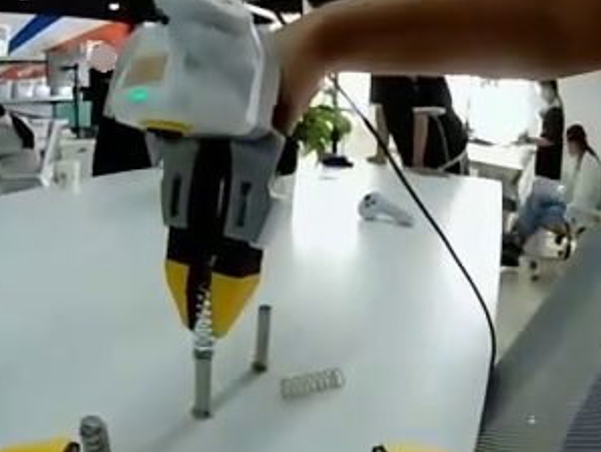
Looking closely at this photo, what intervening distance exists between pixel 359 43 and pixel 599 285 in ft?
0.852

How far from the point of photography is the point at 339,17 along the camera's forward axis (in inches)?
10.02

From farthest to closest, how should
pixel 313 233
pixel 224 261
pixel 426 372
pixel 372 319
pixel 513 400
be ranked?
pixel 313 233, pixel 372 319, pixel 426 372, pixel 513 400, pixel 224 261

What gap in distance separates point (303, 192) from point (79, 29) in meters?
5.594

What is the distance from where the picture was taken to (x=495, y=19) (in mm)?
229

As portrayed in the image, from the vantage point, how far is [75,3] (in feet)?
15.179

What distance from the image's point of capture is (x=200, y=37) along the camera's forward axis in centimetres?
17.4

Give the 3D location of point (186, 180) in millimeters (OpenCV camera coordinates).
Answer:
(-71, -29, 259)

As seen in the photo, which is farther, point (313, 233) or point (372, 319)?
point (313, 233)

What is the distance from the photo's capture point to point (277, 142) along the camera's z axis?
0.234 metres

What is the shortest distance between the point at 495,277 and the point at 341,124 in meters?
0.499

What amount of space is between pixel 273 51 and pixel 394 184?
3.987 feet

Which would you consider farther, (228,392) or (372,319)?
(372,319)

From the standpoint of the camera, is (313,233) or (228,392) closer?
(228,392)

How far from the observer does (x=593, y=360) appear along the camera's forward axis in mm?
242

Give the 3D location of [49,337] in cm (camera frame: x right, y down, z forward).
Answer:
(-24.3, 10.9, 35.4)

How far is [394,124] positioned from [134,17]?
4946mm

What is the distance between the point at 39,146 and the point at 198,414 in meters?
3.036

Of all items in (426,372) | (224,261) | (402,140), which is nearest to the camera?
(224,261)

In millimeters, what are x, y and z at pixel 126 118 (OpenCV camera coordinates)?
(-86, -55, 196)

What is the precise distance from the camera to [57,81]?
3.670 meters

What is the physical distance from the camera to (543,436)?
237 millimetres

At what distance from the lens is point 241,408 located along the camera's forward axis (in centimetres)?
29.6
